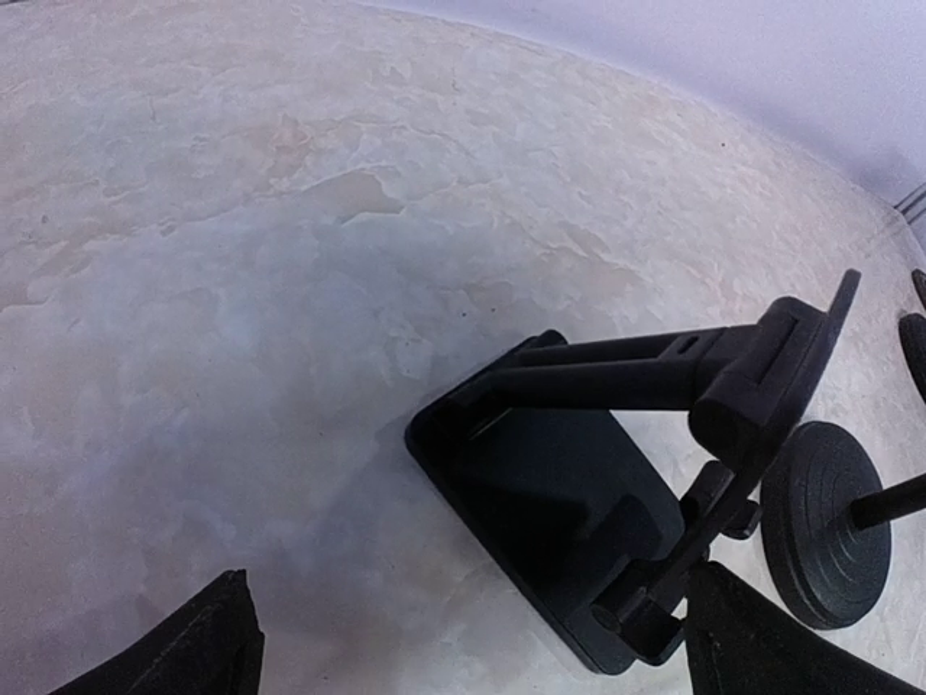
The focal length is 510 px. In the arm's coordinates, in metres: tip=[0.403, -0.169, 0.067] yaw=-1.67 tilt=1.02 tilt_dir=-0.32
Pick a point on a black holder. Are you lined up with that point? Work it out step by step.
Black holder: at (525, 449)
Spot straight below the gripper: (407, 606)
Error right in the image: about 0.040 m
Error up in the image: about 0.053 m
Image right, in the arm's axes = (cos(yaw), sin(yaw)) = (cos(-1.67), sin(-1.67)) = (-0.099, -0.995)
Image up, in the arm's axes = (-sin(yaw), cos(yaw)) = (0.995, -0.099)
Move = error right * image right + error up * image up = 0.040 * (-0.099, -0.995) + 0.053 * (0.995, -0.099) = (0.049, -0.045) m
Target = tip + move = (0.403, -0.169) + (0.049, -0.045) = (0.452, -0.214) m
Distance to move = sqrt(0.049^2 + (-0.045)^2) = 0.067 m
Lined up (within 0.02 m)? 0.067 >= 0.02, so no
